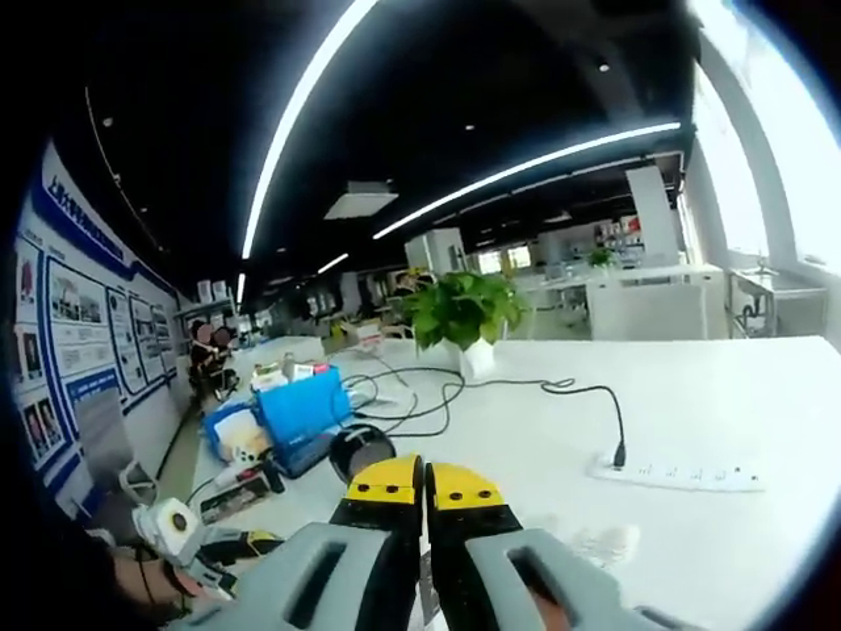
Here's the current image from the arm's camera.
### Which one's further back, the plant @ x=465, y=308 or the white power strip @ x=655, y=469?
the plant

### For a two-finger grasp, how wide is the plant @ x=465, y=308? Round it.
19 cm

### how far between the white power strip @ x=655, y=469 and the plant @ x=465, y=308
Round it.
57 cm

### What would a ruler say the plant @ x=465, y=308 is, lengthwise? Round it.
30 cm

